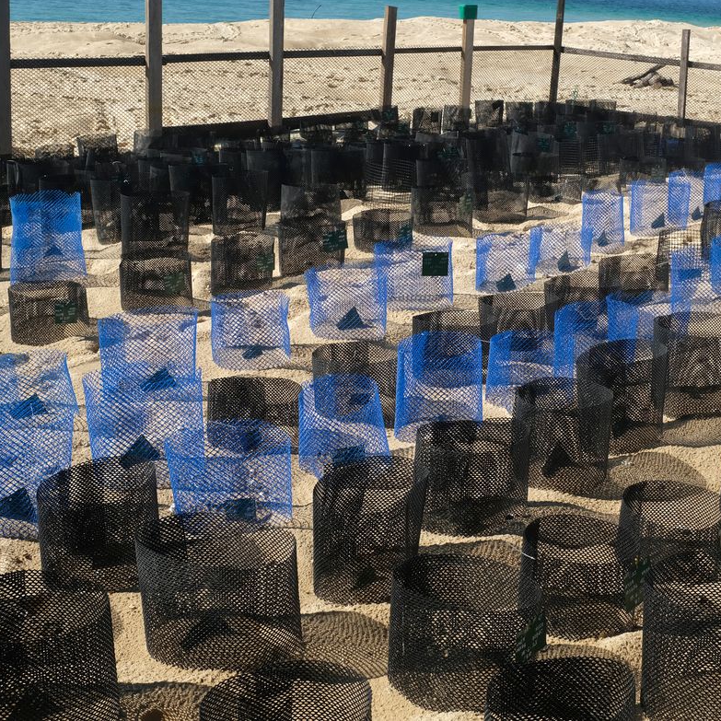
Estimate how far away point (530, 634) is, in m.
4.055
